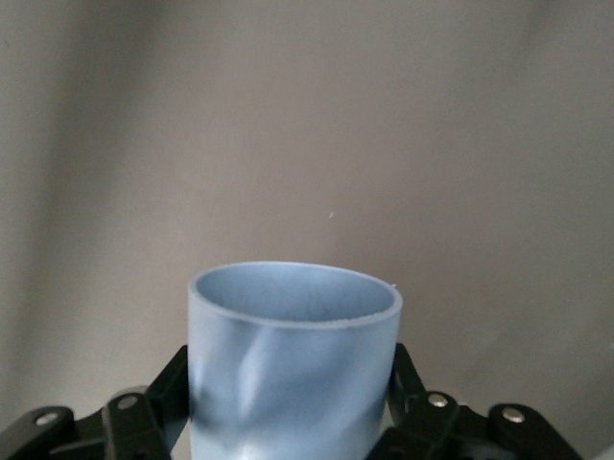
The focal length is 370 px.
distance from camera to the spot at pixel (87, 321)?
641 mm.
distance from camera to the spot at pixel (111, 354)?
673 mm.
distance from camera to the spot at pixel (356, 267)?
569 mm.
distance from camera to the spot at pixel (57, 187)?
535 mm.
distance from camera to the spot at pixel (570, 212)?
515 mm.
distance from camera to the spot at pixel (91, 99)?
479 mm.
